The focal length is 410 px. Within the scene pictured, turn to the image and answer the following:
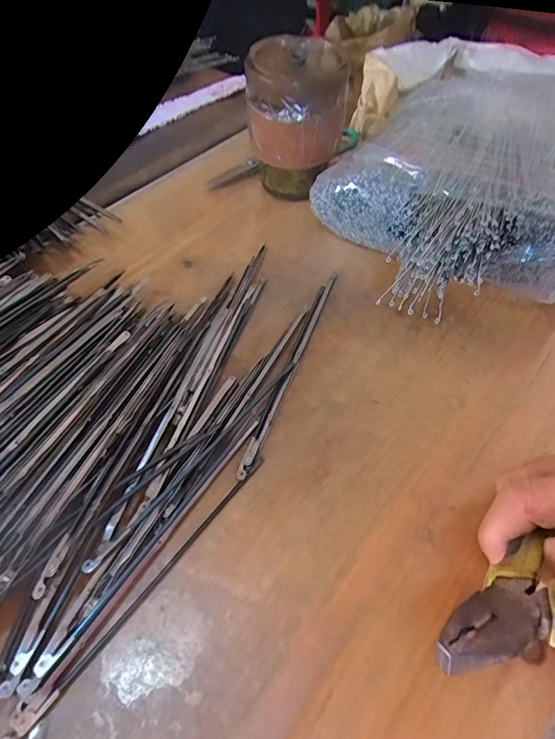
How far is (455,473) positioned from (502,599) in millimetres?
96

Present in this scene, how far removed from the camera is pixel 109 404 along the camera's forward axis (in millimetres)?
246

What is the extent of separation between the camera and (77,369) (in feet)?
0.84

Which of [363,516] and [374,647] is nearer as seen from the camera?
[374,647]

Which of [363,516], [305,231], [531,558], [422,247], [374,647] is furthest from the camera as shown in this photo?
[305,231]

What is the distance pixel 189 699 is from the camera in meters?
0.19

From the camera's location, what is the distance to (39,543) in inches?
7.74

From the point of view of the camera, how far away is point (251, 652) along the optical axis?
7.78 inches

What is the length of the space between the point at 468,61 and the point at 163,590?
0.65 meters

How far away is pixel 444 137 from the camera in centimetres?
34.7

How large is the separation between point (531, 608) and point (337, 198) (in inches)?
11.65

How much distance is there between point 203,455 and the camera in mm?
250

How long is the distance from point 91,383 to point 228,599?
14.6 cm

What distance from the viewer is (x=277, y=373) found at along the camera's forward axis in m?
0.28

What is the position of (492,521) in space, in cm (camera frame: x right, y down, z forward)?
(10.5, 7.4, 19.9)

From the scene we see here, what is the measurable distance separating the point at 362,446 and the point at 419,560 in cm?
7.0

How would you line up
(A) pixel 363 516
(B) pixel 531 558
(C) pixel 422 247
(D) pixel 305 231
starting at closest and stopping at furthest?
(B) pixel 531 558, (A) pixel 363 516, (C) pixel 422 247, (D) pixel 305 231

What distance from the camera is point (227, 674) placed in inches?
7.60

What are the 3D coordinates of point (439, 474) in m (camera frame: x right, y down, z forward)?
(0.099, 0.064, 0.248)

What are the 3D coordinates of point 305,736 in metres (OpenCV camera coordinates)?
(0.012, 0.164, 0.182)

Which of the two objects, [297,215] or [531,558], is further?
[297,215]

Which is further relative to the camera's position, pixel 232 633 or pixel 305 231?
pixel 305 231

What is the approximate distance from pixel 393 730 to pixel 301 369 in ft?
0.65
